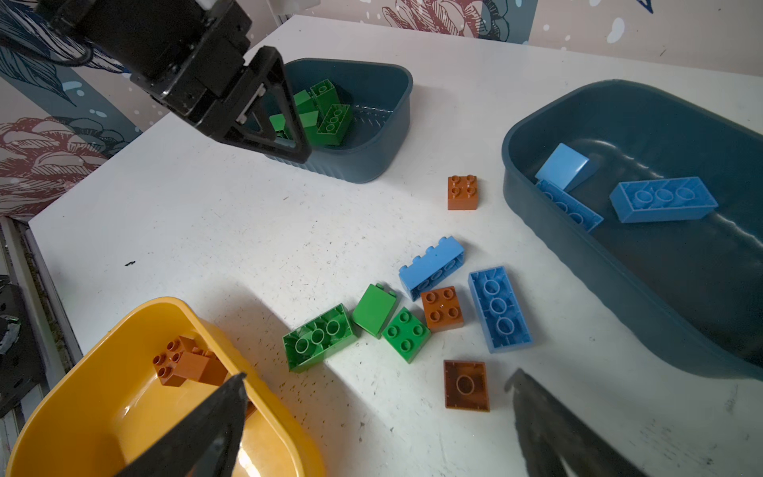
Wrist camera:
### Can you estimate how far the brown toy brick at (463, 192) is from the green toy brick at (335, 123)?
Approx. 218mm

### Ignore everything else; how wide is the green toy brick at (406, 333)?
Approx. 33mm

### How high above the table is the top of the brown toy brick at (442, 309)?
Approx. 25mm

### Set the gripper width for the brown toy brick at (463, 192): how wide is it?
Approx. 32mm

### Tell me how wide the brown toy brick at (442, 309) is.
Approx. 31mm

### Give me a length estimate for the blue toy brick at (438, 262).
Approx. 66mm

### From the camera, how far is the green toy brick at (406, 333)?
Approx. 237mm

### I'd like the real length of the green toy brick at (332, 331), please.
Approx. 64mm

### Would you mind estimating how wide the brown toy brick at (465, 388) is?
Approx. 32mm

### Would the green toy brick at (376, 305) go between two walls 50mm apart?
Yes

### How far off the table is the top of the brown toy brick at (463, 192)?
Approx. 25mm

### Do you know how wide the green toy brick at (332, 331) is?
Approx. 37mm

